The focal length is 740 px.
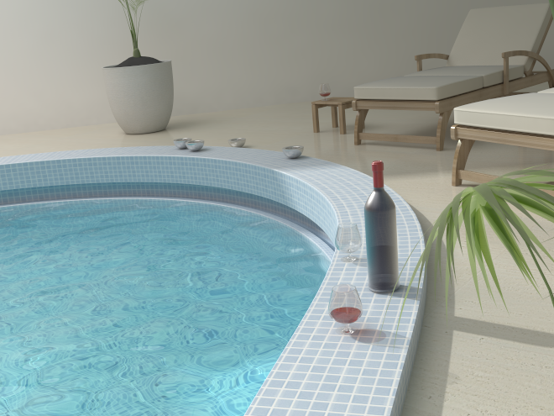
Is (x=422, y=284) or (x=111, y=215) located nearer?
(x=422, y=284)

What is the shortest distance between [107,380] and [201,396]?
410 millimetres

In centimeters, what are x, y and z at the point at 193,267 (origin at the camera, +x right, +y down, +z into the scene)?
(-44, 32, 394)

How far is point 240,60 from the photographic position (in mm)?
8090

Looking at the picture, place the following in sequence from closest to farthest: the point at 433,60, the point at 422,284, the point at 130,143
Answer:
the point at 422,284, the point at 130,143, the point at 433,60

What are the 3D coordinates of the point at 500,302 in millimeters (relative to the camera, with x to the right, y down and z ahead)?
(752, 317, 2534)

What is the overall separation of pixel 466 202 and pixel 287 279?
8.63ft

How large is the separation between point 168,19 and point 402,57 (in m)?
2.62

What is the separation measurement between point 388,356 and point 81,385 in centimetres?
127

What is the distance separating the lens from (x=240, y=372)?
2.74 m

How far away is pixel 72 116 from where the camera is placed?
26.1 ft

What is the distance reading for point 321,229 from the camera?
4327 millimetres

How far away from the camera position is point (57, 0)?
765cm

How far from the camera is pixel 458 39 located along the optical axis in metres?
6.33

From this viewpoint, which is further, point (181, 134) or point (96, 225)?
point (181, 134)

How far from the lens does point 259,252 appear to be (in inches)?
161

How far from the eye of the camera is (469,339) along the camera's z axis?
7.48ft

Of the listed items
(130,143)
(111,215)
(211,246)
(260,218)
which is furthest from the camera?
(130,143)

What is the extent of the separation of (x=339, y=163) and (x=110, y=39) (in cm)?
391

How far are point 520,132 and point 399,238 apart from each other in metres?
1.05

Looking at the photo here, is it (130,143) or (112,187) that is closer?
(112,187)

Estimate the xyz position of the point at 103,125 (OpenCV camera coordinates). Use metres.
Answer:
(-1.85, -0.88, 7.89)

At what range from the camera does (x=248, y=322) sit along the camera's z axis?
3.19m
